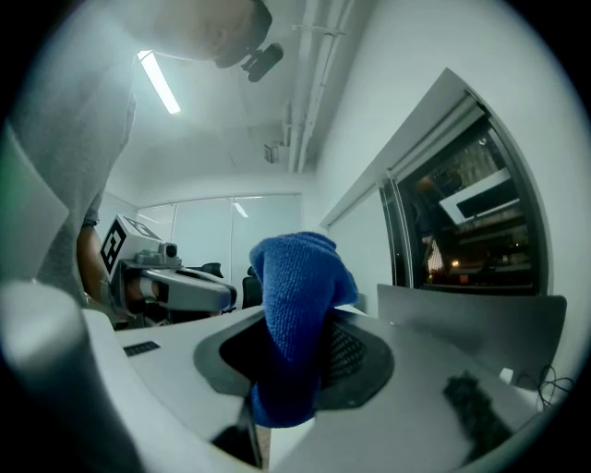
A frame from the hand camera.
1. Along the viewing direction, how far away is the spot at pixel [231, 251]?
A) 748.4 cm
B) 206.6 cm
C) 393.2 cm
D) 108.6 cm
B
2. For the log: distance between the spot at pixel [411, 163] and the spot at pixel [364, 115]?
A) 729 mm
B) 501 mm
B
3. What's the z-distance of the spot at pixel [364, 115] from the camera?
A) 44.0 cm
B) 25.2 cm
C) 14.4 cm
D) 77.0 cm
D
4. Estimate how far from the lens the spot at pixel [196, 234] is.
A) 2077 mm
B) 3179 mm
A
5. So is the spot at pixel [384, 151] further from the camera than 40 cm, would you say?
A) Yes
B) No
A
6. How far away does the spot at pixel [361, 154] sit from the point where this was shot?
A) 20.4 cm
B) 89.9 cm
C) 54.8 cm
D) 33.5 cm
B
